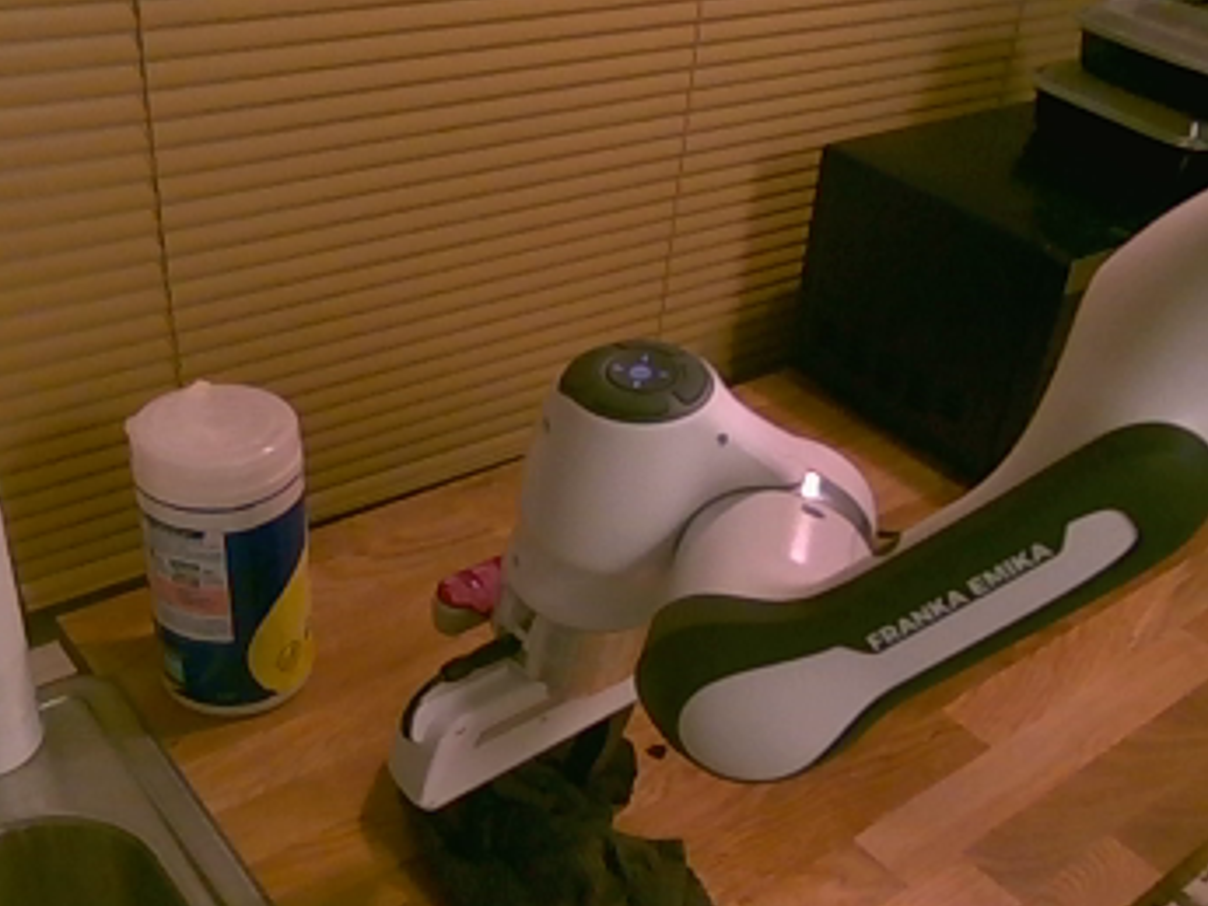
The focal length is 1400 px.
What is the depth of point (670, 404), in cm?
63.0
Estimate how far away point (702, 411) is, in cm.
63.3
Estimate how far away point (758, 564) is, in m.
0.615
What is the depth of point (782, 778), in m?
0.614
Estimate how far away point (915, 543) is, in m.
0.560
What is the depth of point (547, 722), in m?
0.769
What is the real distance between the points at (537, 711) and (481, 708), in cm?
5.5
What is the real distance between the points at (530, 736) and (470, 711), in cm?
6.7
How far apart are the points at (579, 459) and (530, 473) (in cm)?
4.4
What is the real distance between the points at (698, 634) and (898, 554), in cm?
9.1
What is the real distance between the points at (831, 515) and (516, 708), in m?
0.201
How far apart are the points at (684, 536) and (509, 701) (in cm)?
13.2
